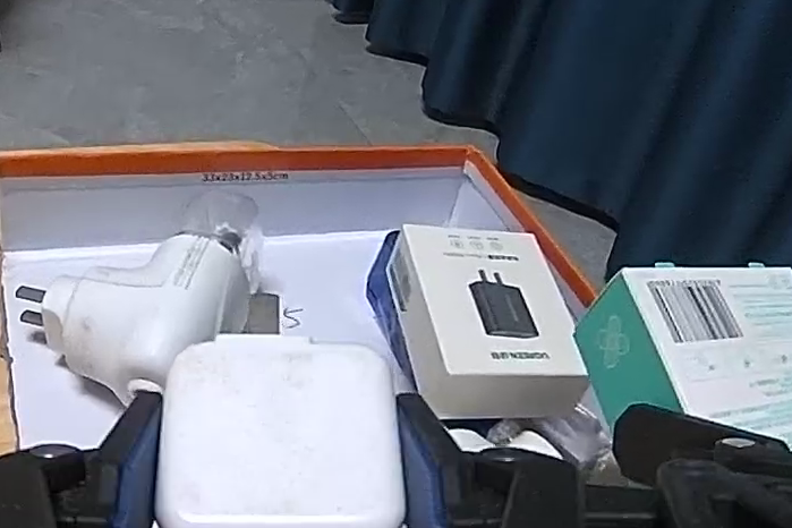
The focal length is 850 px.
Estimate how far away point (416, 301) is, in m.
0.30
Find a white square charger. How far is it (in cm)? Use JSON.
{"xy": [279, 462], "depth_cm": 12.8}
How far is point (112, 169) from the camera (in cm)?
34.7
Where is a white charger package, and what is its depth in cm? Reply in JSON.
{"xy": [483, 315], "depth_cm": 28.6}
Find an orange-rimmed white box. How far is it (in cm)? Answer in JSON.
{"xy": [239, 164], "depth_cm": 36.6}
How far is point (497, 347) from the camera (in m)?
0.28
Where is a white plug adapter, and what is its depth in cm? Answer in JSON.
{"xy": [148, 315], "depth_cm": 27.7}
